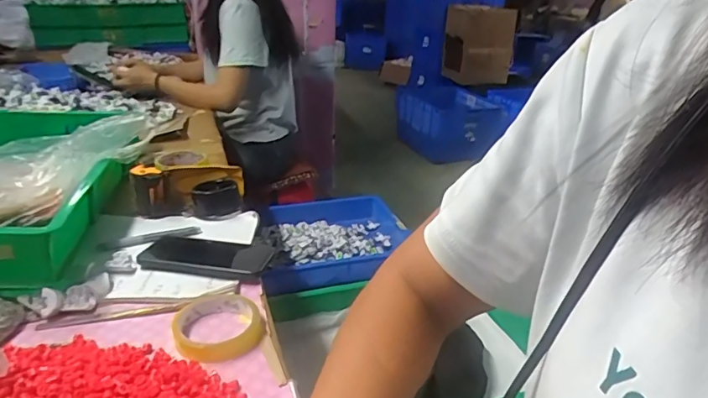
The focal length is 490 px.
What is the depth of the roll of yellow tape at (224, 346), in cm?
52.1
